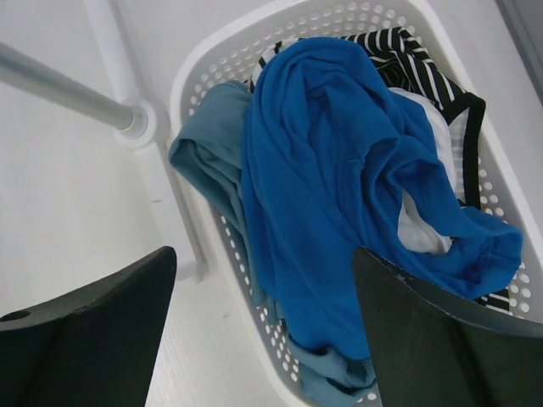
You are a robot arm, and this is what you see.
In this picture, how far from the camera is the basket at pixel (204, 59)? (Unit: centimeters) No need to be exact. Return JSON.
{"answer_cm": 29}
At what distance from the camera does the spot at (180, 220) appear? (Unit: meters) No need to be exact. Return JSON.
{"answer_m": 0.36}
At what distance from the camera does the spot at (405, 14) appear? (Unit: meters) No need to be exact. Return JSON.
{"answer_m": 0.28}
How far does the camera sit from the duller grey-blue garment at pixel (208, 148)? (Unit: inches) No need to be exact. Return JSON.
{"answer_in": 11}
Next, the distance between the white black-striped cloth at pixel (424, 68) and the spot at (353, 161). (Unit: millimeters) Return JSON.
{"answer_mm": 109}
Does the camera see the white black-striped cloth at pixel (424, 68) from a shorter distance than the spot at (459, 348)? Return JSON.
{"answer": false}
